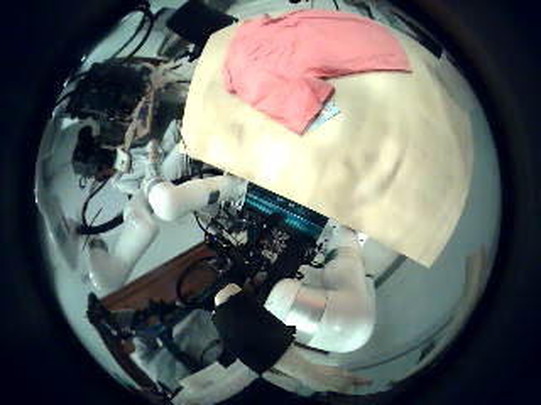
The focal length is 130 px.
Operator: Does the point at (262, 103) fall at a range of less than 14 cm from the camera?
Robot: No
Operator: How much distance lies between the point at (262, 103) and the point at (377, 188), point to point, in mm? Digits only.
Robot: 394
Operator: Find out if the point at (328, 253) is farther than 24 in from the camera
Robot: No
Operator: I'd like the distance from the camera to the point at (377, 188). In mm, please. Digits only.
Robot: 247
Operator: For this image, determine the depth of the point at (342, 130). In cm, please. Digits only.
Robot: 26
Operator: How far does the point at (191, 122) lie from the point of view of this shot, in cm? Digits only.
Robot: 52
